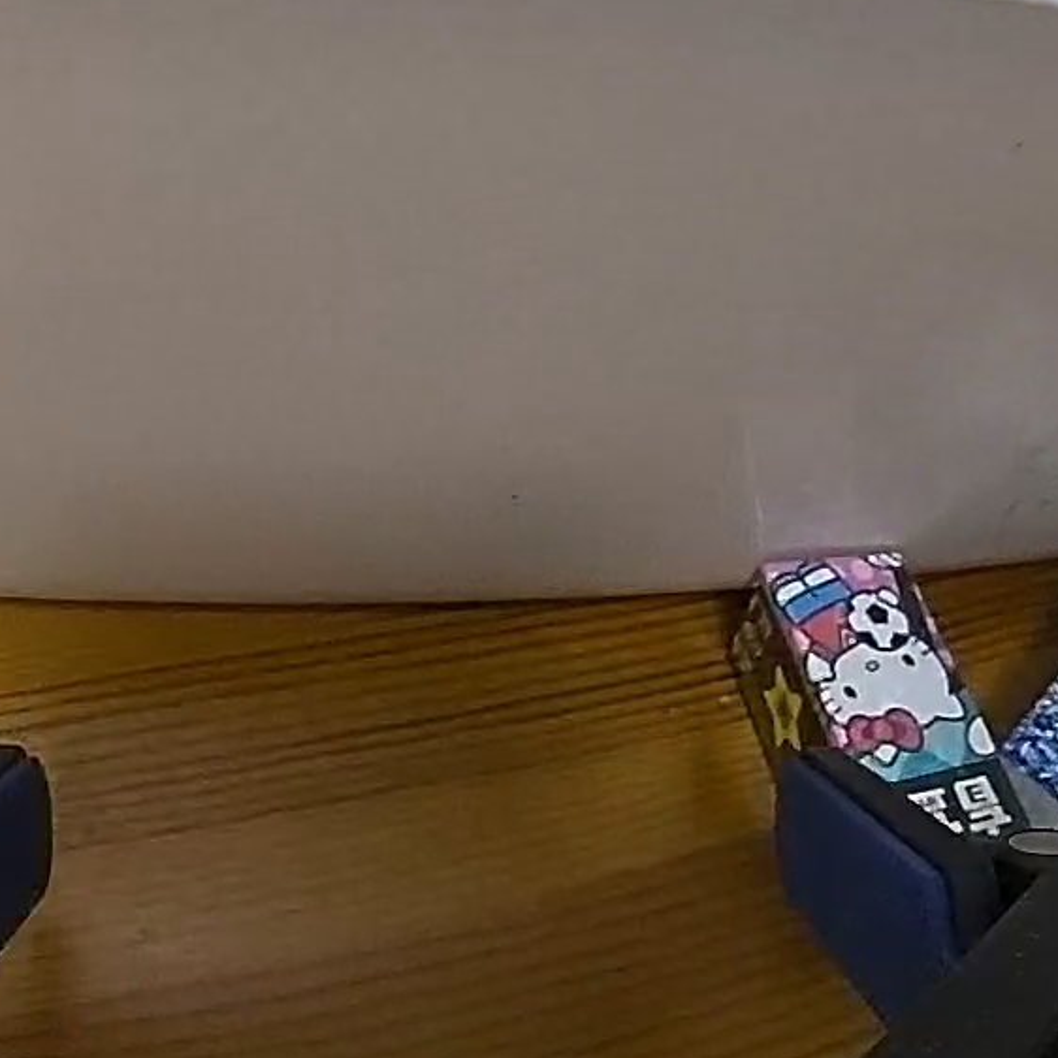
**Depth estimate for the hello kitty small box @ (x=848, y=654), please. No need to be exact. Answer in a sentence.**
The hello kitty small box @ (x=848, y=654) has a depth from the camera of 19 centimetres.

